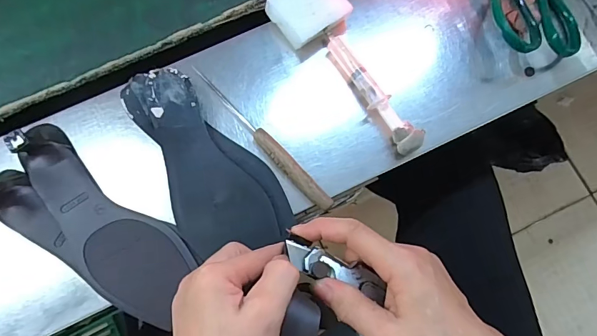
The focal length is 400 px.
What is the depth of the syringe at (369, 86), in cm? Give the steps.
Endpoints: (324, 35), (421, 145)
Physical span: about 14.6 cm
Span in pixels = sqrt((421 - 324)^2 + (145 - 35)^2) = 147 px
Distance = focal length * physical span / span in pixels = 400 * 14.6 / 147 = 39.7 cm
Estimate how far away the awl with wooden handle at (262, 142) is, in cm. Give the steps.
Endpoints: (192, 67), (330, 208)
Physical span: about 19.1 cm
Span in pixels = sqrt((330 - 192)^2 + (208 - 67)^2) = 197 px
Distance = focal length * physical span / span in pixels = 400 * 19.1 / 197 = 38.8 cm
